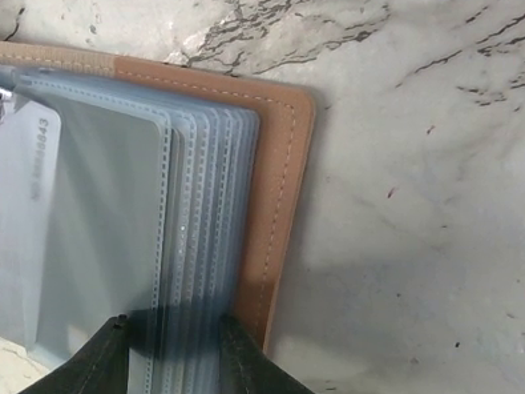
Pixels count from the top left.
- After going 5cm forward, am I still short of the brown card holder at (283,107)? (yes/no)
= no
- Sideways distance, fingertips to the brown card holder at (283,107) (cm)? Just the number. Count left as positive.
= -2.7
